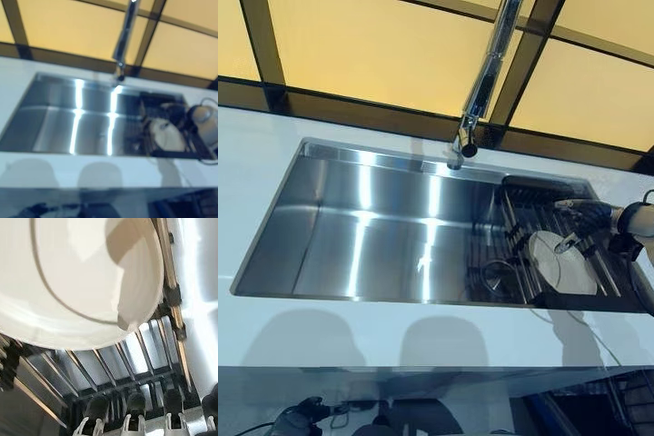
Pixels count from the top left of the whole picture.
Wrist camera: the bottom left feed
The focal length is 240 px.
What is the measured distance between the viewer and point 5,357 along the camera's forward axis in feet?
0.86

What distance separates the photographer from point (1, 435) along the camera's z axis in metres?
0.28

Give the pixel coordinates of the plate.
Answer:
(37, 257)

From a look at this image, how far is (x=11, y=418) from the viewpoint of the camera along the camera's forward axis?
28.8cm

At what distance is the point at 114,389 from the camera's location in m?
0.35

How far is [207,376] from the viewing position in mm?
351

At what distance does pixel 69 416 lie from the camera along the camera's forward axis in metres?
0.34

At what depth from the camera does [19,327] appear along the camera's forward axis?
10.26 inches
